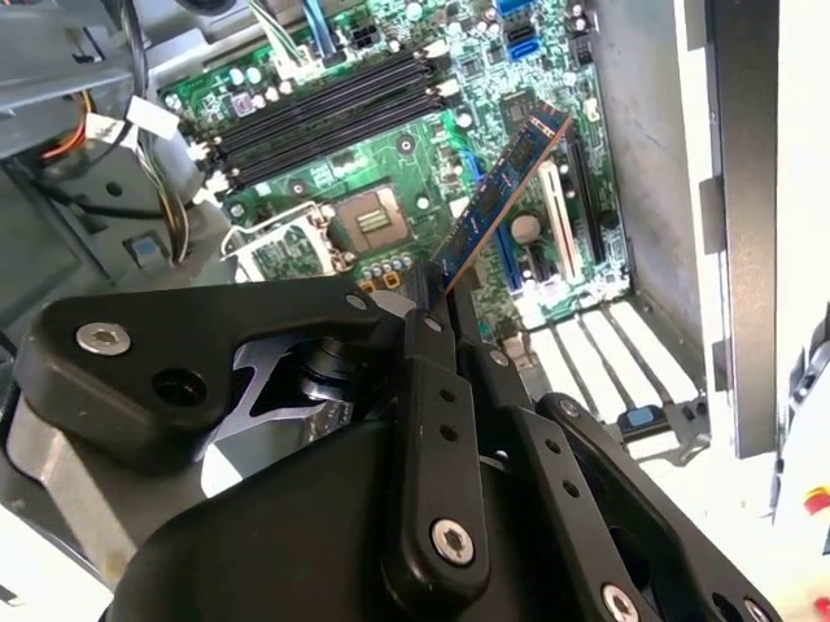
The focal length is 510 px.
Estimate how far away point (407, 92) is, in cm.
30.1
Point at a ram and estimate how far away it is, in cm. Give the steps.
Position in the image: (499, 196)
Opposite edges: (440, 270), (558, 109)
Size in pixels = sqrt((558 - 440)**2 + (270 - 109)**2) = 200 px
Physical size ~ 5.6 cm
Distance = focal length * physical size / size in pixels = 510 * 5.6 / 200 = 14.3 cm
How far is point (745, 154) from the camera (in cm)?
17.7
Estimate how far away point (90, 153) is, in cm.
32.3
